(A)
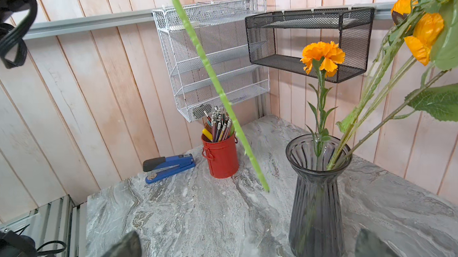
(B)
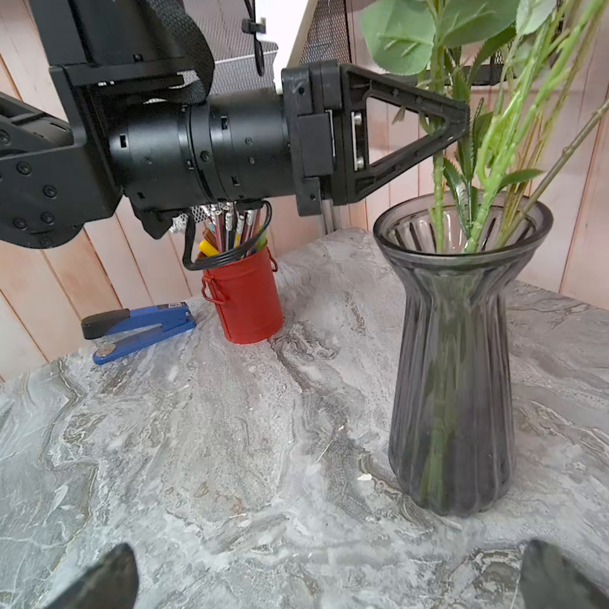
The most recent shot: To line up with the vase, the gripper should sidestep right.
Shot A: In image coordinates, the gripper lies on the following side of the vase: left.
